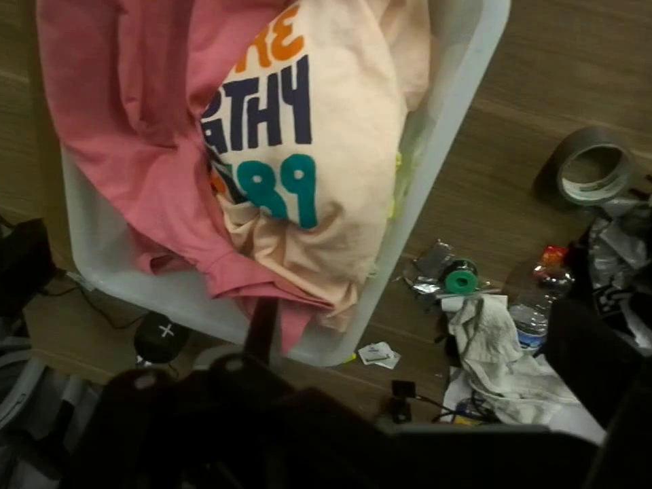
The z-distance from the camera to the surface at 214,204 is 37 cm.
The nearer to the camera, of the surface at 497,364 and the surface at 312,47, is the surface at 312,47.
Between the surface at 112,333 and the surface at 383,65, the one lying at greater depth is the surface at 112,333.
In camera coordinates, the surface at 446,34 has a depth of 35 cm.
The scene depth at the surface at 283,192 is 31 cm.
